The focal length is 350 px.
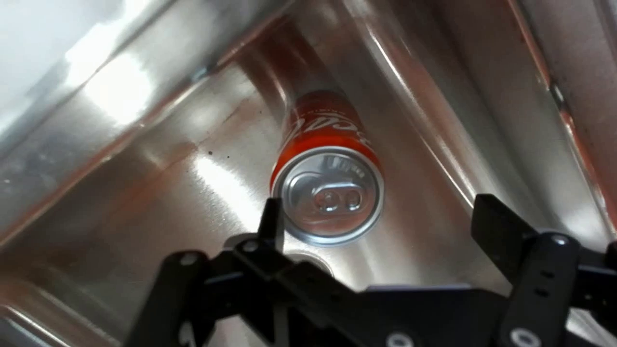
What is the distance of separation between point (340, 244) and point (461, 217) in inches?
5.67

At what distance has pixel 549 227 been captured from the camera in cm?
25.2

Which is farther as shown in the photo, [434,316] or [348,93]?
[348,93]

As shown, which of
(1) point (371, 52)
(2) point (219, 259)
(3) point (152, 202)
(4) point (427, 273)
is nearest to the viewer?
(2) point (219, 259)

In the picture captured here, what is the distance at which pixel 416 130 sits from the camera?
0.805 feet

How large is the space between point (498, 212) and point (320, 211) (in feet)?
0.247

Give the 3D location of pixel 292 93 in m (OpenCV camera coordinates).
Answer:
(-0.012, -0.056, 0.241)

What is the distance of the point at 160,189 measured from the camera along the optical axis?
0.270 meters

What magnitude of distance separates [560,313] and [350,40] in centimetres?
18.6

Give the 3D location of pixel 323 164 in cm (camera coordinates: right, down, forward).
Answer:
(0.5, -0.5, 15.9)

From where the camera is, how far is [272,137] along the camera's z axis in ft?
0.841

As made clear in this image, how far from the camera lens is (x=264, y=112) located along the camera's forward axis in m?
0.247

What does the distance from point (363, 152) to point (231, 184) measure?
5.61 inches

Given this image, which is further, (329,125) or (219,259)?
(329,125)

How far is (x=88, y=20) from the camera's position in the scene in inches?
4.87

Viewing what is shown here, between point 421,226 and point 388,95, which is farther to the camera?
point 421,226

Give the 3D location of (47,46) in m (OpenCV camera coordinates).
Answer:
(-0.094, -0.046, 0.127)

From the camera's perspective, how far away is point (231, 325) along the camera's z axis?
1.106 feet

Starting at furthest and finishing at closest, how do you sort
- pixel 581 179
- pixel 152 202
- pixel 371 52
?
pixel 152 202 → pixel 371 52 → pixel 581 179

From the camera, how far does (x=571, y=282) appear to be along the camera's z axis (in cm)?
9.0

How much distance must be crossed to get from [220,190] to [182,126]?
2.20 inches

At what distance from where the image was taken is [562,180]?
0.622 ft

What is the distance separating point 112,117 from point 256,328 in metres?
0.095
